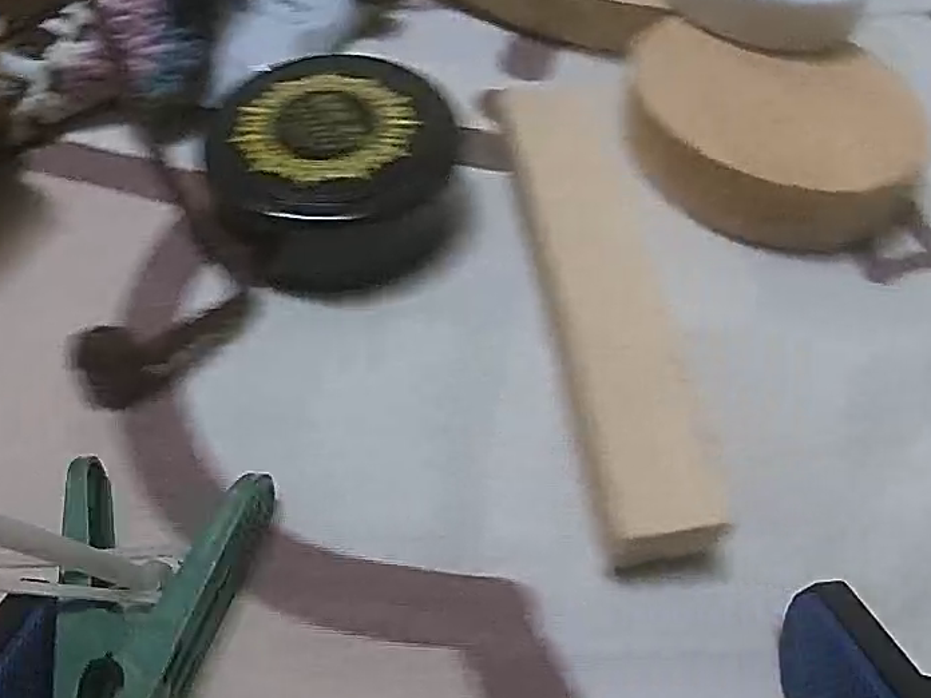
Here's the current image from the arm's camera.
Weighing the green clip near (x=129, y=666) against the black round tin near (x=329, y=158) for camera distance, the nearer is the green clip.
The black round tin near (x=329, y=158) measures 4.2 centimeters across.
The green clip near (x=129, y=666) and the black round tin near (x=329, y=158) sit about 8.8 centimeters from each other.
